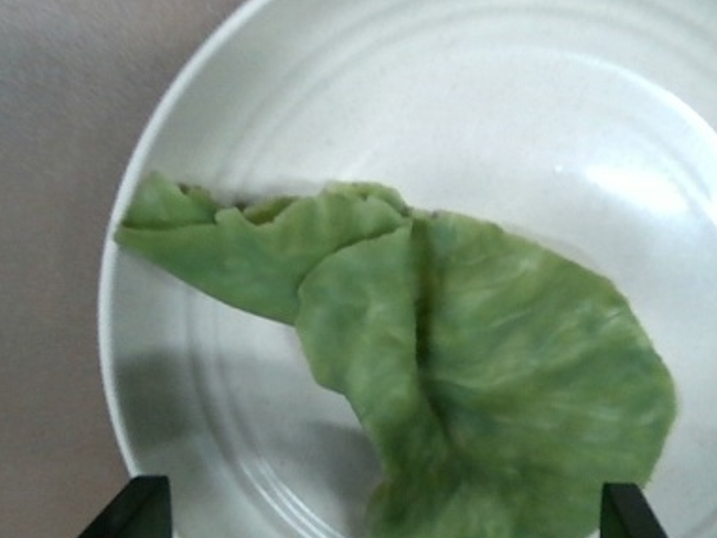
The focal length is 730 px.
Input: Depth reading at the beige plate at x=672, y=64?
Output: 0.164 m
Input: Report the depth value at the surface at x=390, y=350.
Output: 0.170 m
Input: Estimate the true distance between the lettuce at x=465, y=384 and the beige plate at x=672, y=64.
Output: 0.091 m
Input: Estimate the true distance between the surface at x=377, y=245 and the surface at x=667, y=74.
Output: 0.080 m
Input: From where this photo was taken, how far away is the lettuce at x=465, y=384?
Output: 0.174 m
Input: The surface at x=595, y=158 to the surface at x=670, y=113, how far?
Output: 0.021 m
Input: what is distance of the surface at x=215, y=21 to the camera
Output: 0.183 m
